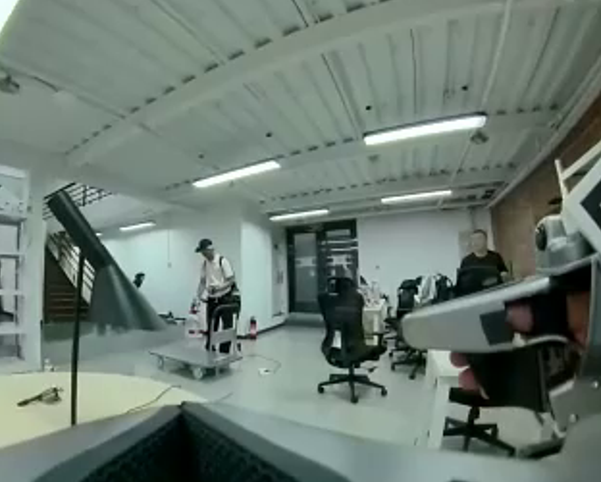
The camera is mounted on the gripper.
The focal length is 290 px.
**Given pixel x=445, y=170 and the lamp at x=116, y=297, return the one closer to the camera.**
The lamp at x=116, y=297.

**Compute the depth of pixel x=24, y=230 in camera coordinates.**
Around 2.33 m.

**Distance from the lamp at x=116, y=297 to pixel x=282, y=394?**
Around 2.76 m.

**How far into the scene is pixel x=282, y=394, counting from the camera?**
Around 2.79 m.

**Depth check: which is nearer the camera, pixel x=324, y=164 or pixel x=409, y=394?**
Pixel x=409, y=394.

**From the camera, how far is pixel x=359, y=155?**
Around 4.11 m.

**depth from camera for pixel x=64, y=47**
Around 1.47 m.

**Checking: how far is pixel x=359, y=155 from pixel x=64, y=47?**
Around 3.60 m.

